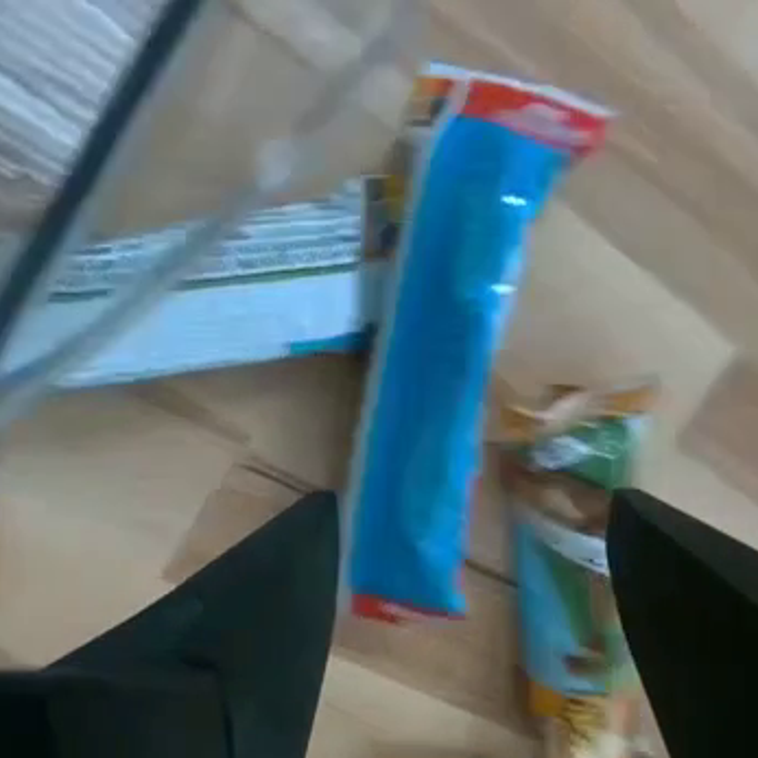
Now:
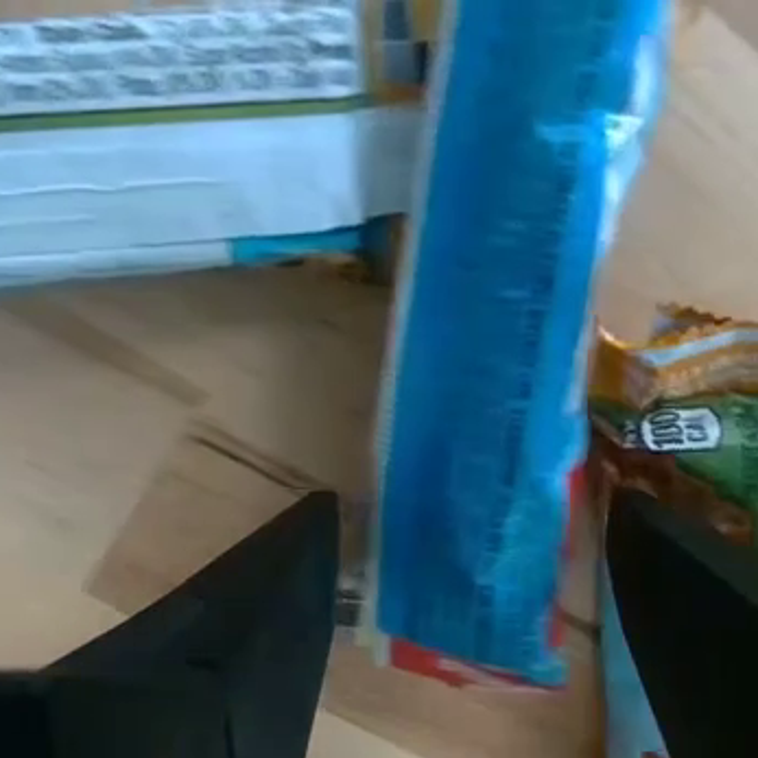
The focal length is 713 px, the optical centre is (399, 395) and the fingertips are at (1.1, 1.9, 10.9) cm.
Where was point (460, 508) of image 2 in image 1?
[407, 499]
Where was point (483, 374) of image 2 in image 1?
[423, 419]
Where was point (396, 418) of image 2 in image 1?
[369, 445]
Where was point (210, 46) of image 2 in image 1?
[284, 241]
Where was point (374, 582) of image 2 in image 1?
[347, 554]
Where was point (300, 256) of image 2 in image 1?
[323, 350]
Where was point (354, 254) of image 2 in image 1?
[351, 348]
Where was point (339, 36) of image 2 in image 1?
[354, 230]
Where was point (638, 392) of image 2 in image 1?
[535, 435]
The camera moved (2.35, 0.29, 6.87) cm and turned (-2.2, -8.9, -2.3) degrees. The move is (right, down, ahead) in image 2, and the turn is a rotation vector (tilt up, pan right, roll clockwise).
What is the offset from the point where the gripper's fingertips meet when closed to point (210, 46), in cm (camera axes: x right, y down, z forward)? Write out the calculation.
Match in image 1: (284, 241)
Lens distortion: small
Corrected for the turn = (284, 241) rotated by (2.2, 8.9, 2.3) degrees = (402, 212)
Shift in x = 402 - 210 = 192 px
Pixels from centre = 402 - 399 = 3 px
Depth = (focal length * move right - pixels from centre * move ahead) / shift = (713 * 2.35 - 3 * 6.87) / 192 = (1675.55 - 20.61) / 192 = 1654.94 / 192 = 8.6 cm
Right of the camera = (x - centre x) * depth / focal length = (210 - 399) * 8.6 / 713 = -2.3 cm
Down from the camera = (y - centre y) * depth / focal length = (46 - 395) * 8.6 / 713 = -4.2 cm
From the fingertips = (right, down, depth) - fingertips = (-2.3, -4.2, 8.6) - (1.1, 1.9, 10.9) = (-3.4, -6.1, -2.3) cm
Between the fingers? no
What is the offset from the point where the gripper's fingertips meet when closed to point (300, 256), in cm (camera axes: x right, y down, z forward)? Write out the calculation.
Match in image 1: (323, 350)
Lens distortion: small
Corrected for the turn = (323, 350) rotated by (2.2, 8.9, 2.3) degrees = (436, 322)
Shift in x = 436 - 300 = 136 px
Pixels from centre = 436 - 399 = 37 px
Depth = (focal length * move right - pixels from centre * move ahead) / shift = (713 * 2.35 - 37 * 6.87) / 136 = (1675.55 - 254.19) / 136 = 1421.36 / 136 = 10.5 cm
Right of the camera = (x - centre x) * depth / focal length = (300 - 399) * 10.5 / 713 = -1.5 cm
Down from the camera = (y - centre y) * depth / focal length = (256 - 395) * 10.5 / 713 = -2.0 cm
From the fingertips = (right, down, depth) - fingertips = (-1.5, -2.0, 10.5) - (1.1, 1.9, 10.9) = (-2.6, -3.9, -0.4) cm
Between the fingers? no
